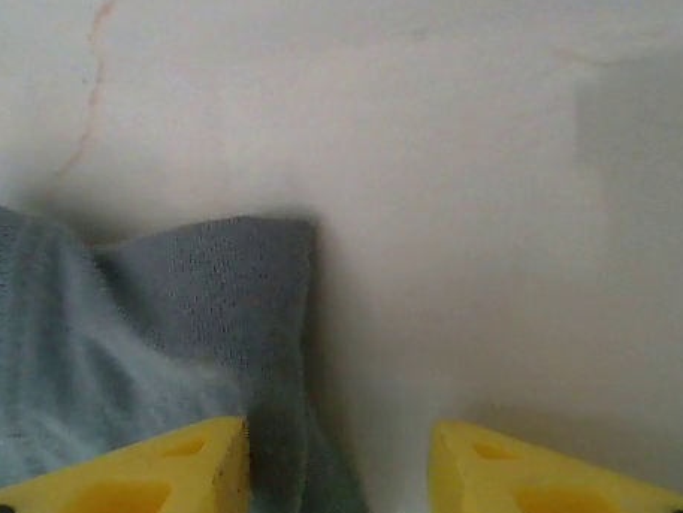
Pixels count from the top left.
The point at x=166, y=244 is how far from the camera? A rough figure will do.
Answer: Roughly 0.11 m from the viewpoint.
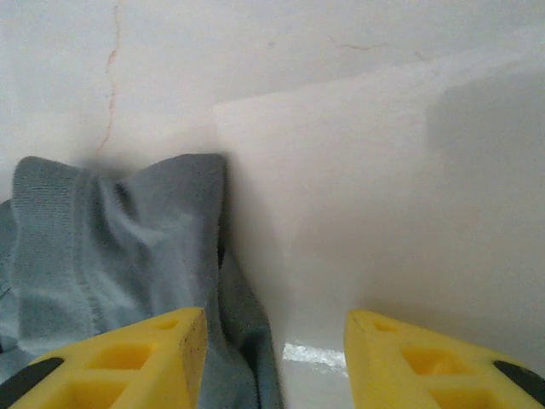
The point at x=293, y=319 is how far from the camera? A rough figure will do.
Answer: Roughly 0.11 m from the viewpoint.
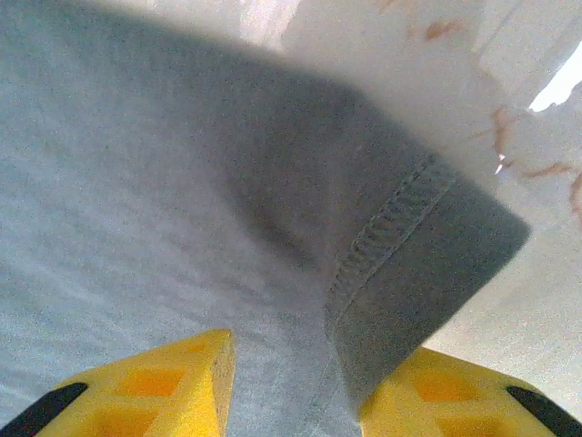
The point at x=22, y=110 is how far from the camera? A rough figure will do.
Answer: Roughly 0.09 m from the viewpoint.
